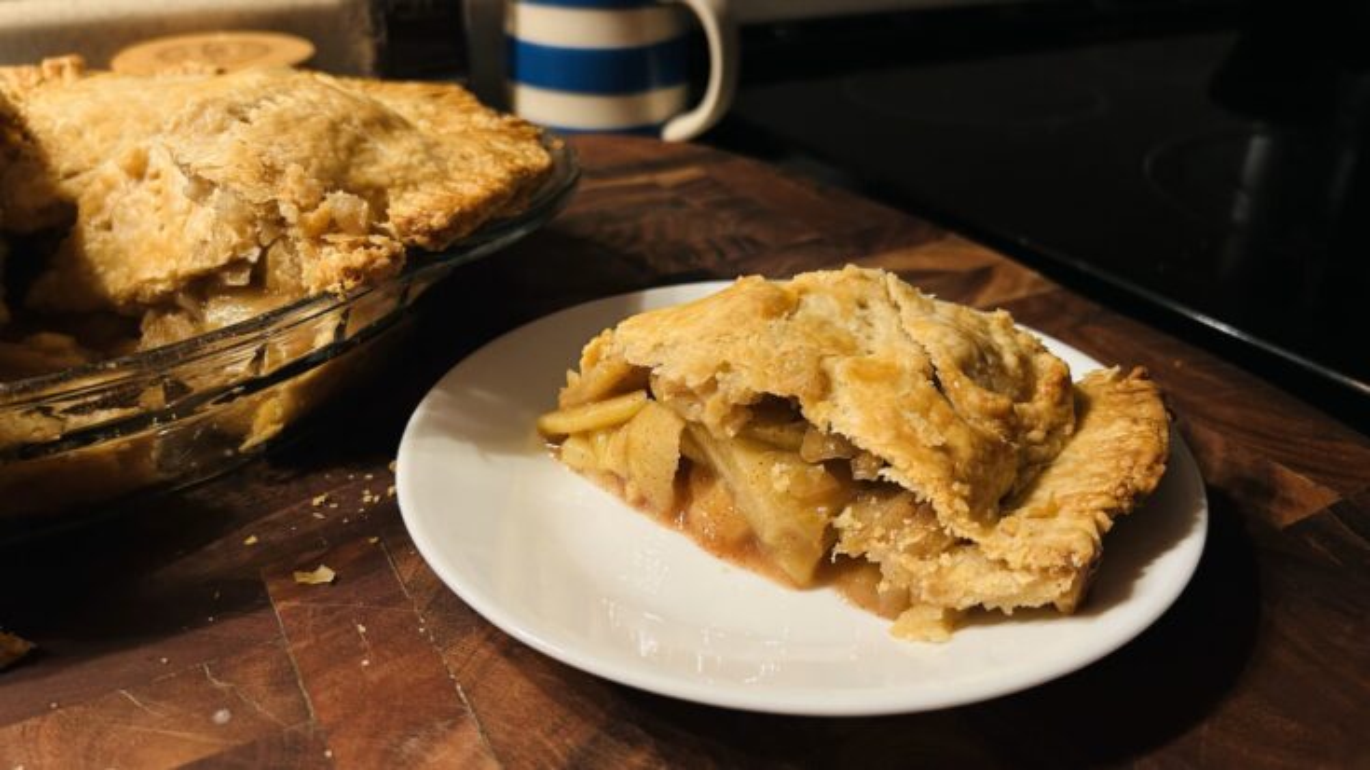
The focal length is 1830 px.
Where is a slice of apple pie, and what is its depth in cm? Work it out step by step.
Pixel: (869, 440)
Opposite edges: (561, 390), (1149, 491)
Span in the image = sqrt((1149 - 561)^2 + (491 - 390)^2) = 597 px
Real span ≈ 14.1 cm
Distance = focal length * real span / span in the image = 1830 * 14.1 / 597 = 43.2 cm
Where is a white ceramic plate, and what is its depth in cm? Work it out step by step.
Pixel: (699, 597)
Opposite edges: (397, 485), (1124, 642)
Span in the image = sqrt((1124 - 397)^2 + (642 - 485)^2) = 744 px
Real span ≈ 16.8 cm
Distance = focal length * real span / span in the image = 1830 * 16.8 / 744 = 41.3 cm
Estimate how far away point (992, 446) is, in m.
0.424
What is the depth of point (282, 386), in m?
0.454
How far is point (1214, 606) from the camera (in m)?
0.423
